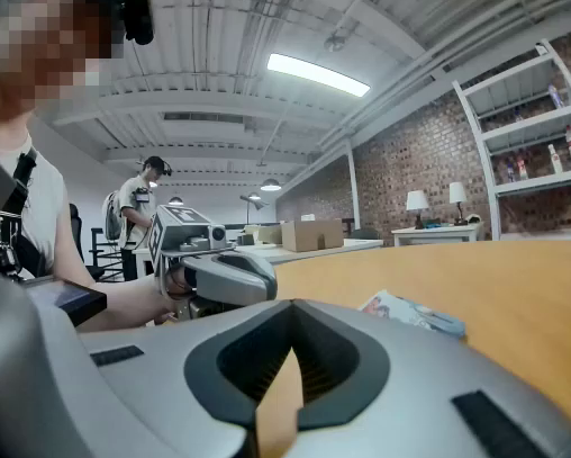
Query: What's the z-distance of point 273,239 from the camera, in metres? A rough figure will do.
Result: 0.97 m.
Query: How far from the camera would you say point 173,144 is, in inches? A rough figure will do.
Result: 125 in.
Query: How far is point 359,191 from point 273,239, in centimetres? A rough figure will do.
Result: 244 cm.
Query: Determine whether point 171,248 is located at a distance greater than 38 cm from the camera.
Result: No.
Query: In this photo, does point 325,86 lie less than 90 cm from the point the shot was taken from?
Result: No.
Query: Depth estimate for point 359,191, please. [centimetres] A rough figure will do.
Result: 283 cm.
